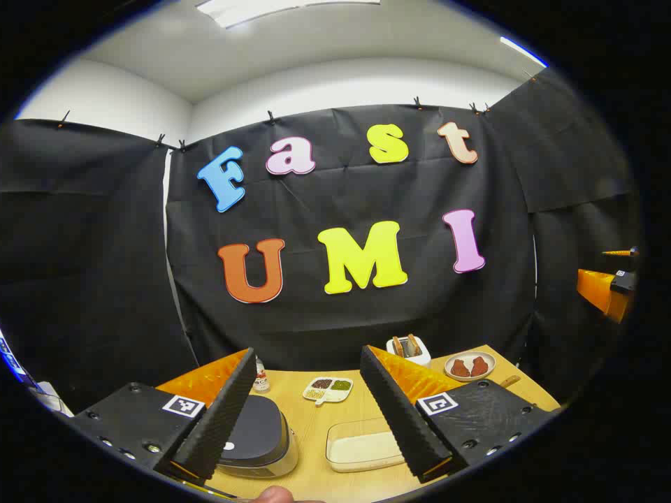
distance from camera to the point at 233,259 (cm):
91
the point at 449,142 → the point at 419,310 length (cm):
92
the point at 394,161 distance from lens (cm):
94
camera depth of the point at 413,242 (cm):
90
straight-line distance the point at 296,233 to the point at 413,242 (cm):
49
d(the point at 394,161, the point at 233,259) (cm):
89
